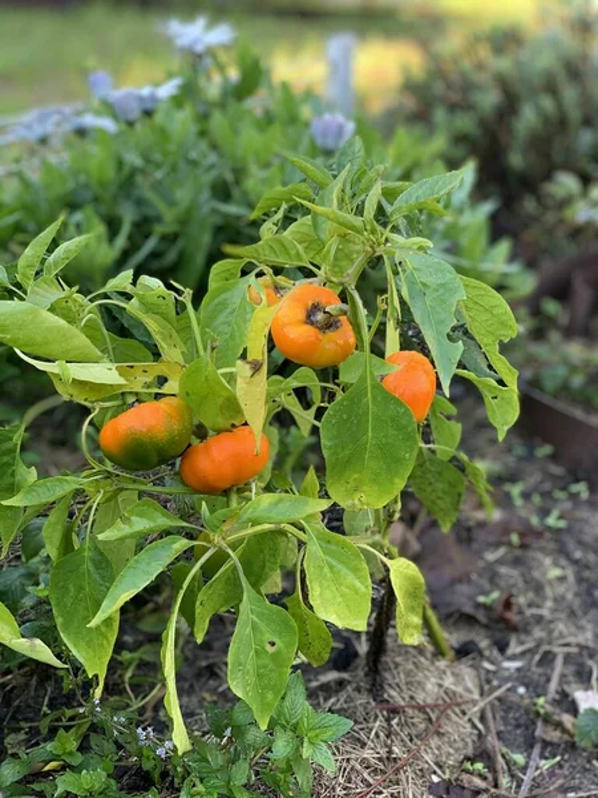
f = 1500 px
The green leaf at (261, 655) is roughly 41 millimeters across.
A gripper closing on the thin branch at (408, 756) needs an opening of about 4 millimeters.
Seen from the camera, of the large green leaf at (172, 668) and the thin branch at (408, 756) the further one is the thin branch.
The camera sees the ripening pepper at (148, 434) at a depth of 947 millimeters.
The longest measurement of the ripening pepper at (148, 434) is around 60 millimeters.
